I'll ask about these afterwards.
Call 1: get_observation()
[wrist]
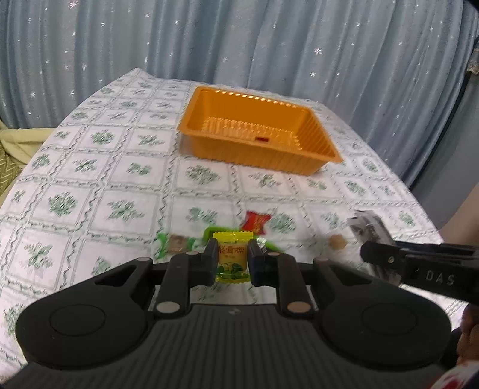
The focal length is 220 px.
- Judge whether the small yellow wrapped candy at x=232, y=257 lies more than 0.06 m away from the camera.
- yep
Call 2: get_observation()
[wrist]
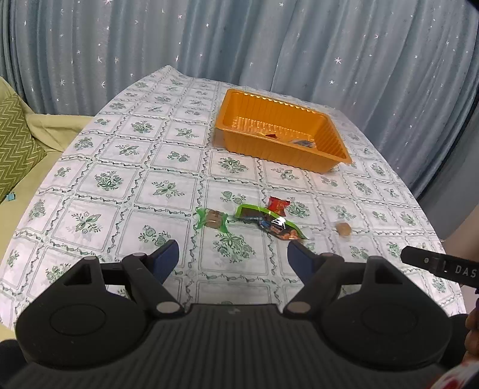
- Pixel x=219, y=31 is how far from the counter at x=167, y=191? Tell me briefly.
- Roughly 0.724 m in a straight line.
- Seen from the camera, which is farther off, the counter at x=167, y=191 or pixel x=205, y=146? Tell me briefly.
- It's pixel x=205, y=146.
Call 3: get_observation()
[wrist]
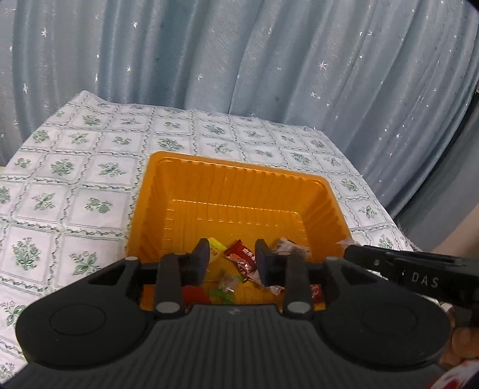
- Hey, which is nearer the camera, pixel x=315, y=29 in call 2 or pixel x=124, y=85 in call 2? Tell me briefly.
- The nearer one is pixel x=315, y=29 in call 2.
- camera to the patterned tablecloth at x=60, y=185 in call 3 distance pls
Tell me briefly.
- About 0.275 m from the camera.
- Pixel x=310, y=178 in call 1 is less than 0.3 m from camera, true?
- nope
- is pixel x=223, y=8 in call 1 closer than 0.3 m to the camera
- nope
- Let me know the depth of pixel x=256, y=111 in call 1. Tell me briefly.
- Maybe 0.486 m.
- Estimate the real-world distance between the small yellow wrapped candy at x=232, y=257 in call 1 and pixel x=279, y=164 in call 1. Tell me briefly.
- Roughly 0.260 m in a straight line.
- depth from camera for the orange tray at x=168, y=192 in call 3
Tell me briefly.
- It's about 0.309 m away.
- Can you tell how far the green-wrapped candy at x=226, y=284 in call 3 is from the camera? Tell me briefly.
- Around 0.240 m.
